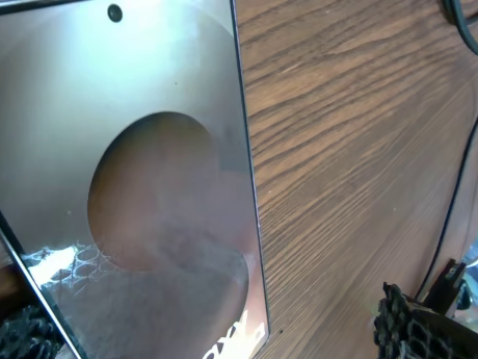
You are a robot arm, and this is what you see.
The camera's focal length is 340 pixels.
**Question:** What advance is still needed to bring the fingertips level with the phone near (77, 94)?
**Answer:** 0.007m.

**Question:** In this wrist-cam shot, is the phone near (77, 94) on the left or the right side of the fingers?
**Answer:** Left.

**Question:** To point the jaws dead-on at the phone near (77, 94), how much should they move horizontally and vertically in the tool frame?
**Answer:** 0.032m left, 0.058m up.

